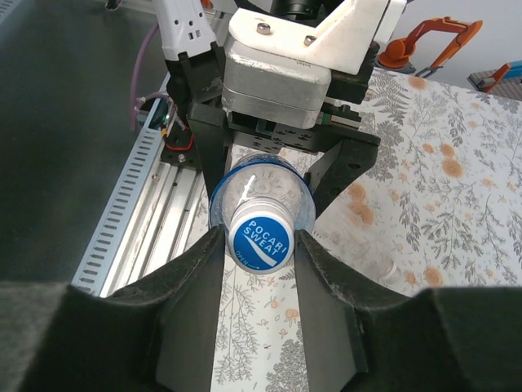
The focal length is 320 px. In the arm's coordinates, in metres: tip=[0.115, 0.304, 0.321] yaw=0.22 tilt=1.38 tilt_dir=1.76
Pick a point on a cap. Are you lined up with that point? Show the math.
Cap: at (261, 239)
Where the gripper would land if lowered vertically: (258, 236)
Offset right in the image ≈ 0.000 m
Offset up in the image ≈ -0.004 m
Image right, in the arm's axes = (cos(yaw), sin(yaw)) = (cos(0.22), sin(0.22)) = (0.976, 0.218)
Image up, in the arm's axes = (-sin(yaw), cos(yaw)) = (-0.218, 0.976)
Move = offset right · image right + offset up · image up = 0.000 · (0.976, 0.218) + (-0.004) · (-0.218, 0.976) = (0.001, -0.004) m
Target = tip + move = (0.115, 0.304) + (0.001, -0.004) = (0.116, 0.300) m
Distance to move = √(0.001² + (-0.004)²) = 0.004 m
Lined up (within 0.02 m)? 0.004 < 0.02, so yes
